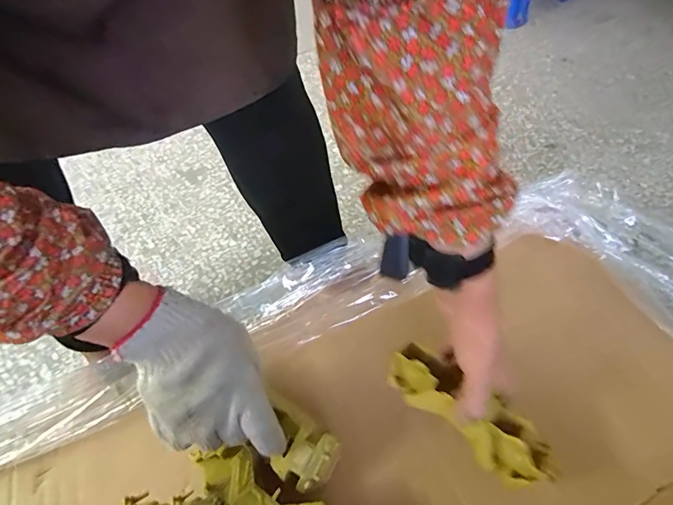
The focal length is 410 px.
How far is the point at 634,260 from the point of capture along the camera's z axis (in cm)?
48.0

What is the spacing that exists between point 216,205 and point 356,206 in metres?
0.343

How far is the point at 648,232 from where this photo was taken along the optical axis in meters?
0.469

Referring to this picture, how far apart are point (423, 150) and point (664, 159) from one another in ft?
3.419

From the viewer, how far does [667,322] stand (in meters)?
0.467

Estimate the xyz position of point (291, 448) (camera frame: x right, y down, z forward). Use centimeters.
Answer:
(-4.0, 18.3, 40.0)

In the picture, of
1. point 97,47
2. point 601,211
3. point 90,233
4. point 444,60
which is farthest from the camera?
point 601,211

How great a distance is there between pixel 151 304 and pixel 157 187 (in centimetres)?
83.7

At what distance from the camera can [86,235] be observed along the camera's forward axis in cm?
30.2

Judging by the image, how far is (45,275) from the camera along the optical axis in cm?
29.1

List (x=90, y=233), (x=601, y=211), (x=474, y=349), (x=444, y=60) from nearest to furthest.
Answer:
(x=444, y=60) < (x=90, y=233) < (x=474, y=349) < (x=601, y=211)

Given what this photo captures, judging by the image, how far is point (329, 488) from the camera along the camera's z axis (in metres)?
0.427

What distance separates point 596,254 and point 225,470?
0.498 m

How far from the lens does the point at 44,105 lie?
0.425 metres

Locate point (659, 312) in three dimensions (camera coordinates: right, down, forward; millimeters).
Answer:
(400, 74, 475)

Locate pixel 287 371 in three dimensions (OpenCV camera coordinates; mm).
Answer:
(-55, 137, 496)

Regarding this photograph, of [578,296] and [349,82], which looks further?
[578,296]

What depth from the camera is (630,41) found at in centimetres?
130.2

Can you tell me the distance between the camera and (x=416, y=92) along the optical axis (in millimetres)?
242

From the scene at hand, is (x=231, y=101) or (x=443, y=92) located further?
(x=231, y=101)

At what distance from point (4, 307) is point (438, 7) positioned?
1.050 ft

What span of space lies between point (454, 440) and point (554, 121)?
0.966 m

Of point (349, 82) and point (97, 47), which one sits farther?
point (97, 47)
